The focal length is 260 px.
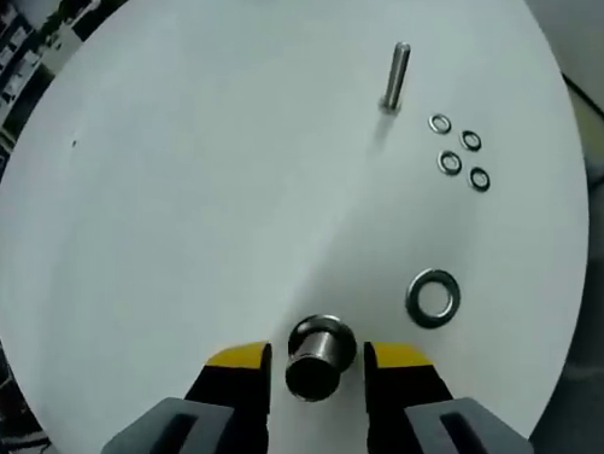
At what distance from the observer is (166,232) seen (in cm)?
17.1

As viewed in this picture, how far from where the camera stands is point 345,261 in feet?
0.486

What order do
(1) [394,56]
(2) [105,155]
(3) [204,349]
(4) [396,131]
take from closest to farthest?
(1) [394,56] < (3) [204,349] < (4) [396,131] < (2) [105,155]

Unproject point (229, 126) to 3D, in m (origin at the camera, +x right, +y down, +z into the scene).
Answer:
(-0.058, -0.080, 0.186)

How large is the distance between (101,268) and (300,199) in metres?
0.186

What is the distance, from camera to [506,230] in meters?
0.136

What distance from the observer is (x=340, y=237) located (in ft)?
0.499

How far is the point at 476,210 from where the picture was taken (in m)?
0.143

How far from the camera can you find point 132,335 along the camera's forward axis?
6.09 inches

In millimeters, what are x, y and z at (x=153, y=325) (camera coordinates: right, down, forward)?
(-109, 71, 154)

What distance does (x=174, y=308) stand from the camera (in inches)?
6.11

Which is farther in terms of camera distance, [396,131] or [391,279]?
[396,131]

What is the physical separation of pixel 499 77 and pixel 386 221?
215 mm

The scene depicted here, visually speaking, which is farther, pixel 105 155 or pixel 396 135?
pixel 105 155

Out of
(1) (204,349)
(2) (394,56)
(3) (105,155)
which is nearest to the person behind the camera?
(2) (394,56)

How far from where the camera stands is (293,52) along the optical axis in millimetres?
203

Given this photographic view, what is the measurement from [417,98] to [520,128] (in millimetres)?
105

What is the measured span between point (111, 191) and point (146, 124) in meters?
0.073

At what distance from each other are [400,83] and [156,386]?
279 millimetres

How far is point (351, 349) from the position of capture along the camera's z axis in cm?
12.2

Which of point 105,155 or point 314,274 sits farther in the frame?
point 105,155

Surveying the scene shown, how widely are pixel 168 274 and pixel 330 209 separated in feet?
0.400

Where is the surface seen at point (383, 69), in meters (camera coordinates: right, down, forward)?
(0.069, -0.137, 0.184)
